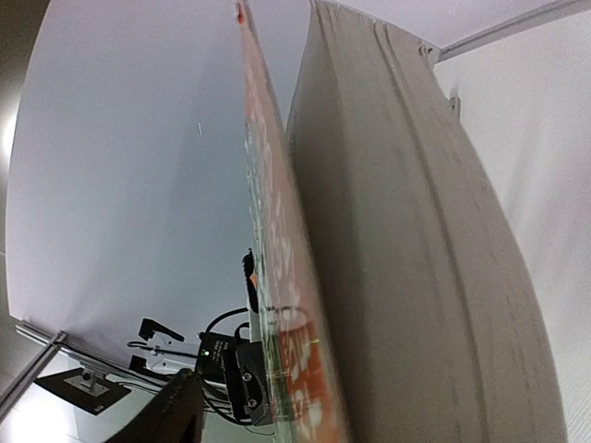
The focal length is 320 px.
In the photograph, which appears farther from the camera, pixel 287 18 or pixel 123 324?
pixel 123 324

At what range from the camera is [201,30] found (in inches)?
23.02

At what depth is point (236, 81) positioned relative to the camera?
24.44 inches

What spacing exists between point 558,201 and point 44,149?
3.172ft

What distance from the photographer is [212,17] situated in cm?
57.9

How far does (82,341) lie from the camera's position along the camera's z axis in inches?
28.91

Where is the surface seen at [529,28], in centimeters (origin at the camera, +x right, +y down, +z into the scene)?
(36.9, -29.8, 32.6)

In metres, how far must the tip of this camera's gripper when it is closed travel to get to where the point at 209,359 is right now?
0.25

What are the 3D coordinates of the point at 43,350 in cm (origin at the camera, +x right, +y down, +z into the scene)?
(-67.6, 35.4, 64.9)

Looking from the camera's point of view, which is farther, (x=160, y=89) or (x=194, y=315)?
(x=194, y=315)

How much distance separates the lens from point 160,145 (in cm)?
63.7

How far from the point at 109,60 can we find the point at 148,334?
0.59m

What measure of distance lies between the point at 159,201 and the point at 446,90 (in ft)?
2.15

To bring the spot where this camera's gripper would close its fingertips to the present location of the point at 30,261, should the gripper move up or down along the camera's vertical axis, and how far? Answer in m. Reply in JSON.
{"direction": "down", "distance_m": 0.056}

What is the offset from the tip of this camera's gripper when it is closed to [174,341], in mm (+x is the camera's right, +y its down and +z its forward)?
(-173, 127, 341)

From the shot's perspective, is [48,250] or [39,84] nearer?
[39,84]

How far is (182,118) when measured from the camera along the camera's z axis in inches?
24.74

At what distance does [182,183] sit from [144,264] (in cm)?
21.8

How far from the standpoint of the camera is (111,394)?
2.402 feet

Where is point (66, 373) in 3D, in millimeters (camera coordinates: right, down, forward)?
(-656, 447, 710)

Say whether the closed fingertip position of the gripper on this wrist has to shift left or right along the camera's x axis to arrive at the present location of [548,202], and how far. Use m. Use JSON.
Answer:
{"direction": "right", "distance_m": 0.290}

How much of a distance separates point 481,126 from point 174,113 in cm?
58.9

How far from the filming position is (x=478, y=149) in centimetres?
42.4

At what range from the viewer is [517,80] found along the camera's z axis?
1.146ft

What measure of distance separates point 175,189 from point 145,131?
0.15m
